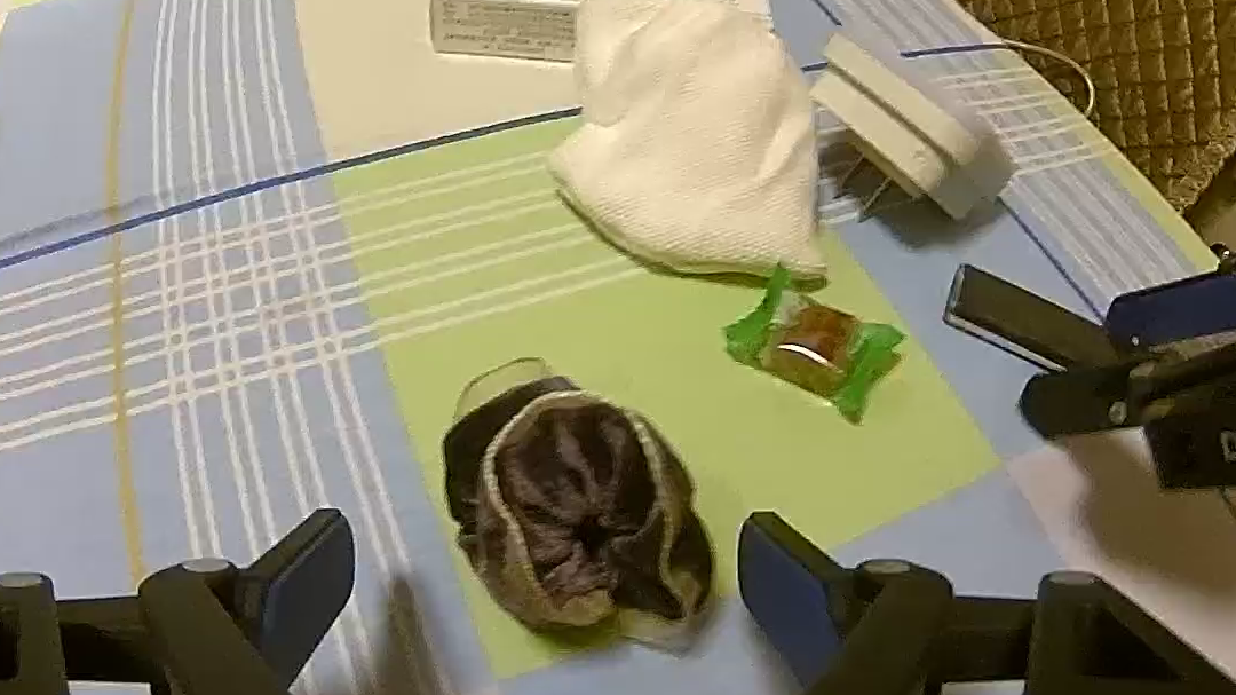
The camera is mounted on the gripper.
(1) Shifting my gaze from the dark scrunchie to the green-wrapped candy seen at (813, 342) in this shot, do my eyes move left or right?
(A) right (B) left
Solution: A
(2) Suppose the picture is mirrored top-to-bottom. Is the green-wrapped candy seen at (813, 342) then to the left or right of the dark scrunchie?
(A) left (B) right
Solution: B
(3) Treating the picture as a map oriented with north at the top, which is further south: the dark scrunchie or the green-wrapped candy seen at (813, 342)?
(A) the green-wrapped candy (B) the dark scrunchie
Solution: B
